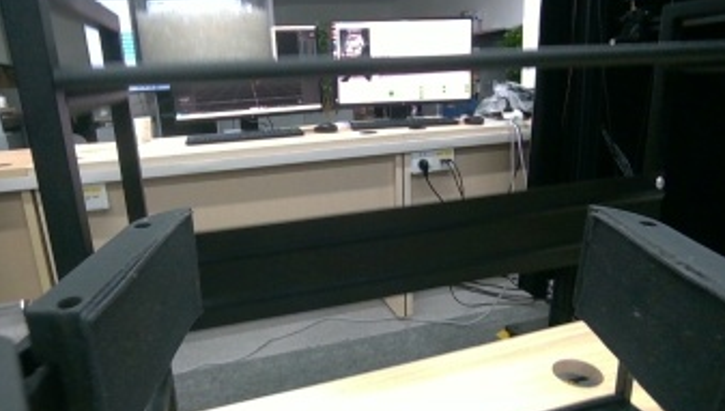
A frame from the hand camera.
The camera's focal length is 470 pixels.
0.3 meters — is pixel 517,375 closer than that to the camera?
No
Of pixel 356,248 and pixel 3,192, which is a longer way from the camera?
Pixel 3,192
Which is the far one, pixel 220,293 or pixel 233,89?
Pixel 233,89
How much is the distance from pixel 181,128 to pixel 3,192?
0.677 meters
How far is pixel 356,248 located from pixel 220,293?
0.081 meters
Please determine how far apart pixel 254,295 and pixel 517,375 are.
0.289 meters
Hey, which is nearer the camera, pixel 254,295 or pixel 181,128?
Pixel 254,295
